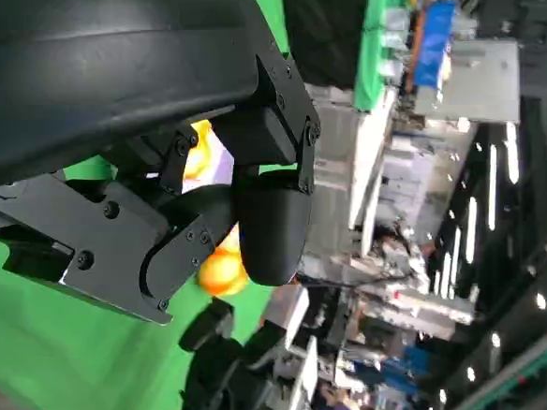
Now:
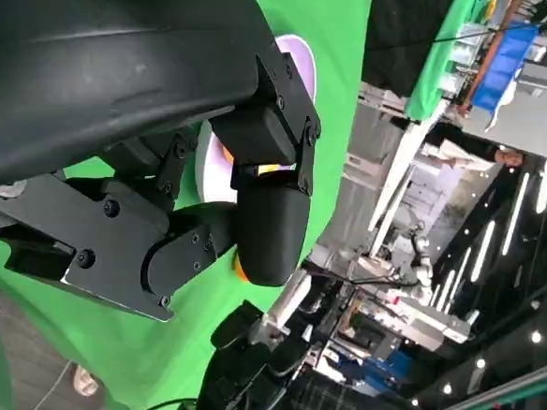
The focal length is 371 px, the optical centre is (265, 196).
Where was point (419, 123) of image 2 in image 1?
[369, 112]
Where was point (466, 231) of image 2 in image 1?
[452, 215]
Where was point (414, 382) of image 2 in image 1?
[436, 375]
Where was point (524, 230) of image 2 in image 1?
[504, 201]
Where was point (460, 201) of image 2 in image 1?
[439, 188]
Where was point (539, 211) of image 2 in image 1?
[513, 179]
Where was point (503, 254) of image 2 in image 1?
[491, 228]
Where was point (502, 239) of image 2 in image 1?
[486, 214]
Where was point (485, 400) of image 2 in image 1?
[509, 376]
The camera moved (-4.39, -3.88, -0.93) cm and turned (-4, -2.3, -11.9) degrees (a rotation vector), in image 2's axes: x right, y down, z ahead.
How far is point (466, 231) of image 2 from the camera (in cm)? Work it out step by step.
Same point in image 1: (452, 215)
Lens distortion: small
Corrected for the turn = (452, 215) rotated by (4, 2.3, 11.9) degrees = (465, 230)
Disparity in x = 465 - 466 = -1 px, too small to triangulate
Depth: about 499.2 cm
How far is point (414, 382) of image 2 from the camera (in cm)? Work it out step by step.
Same point in image 1: (436, 375)
Lens distortion: small
Corrected for the turn = (436, 375) rotated by (4, 2.3, 11.9) degrees = (411, 379)
Disparity in x = 411 - 414 = -3 px, too small to triangulate
Depth: about 483.2 cm
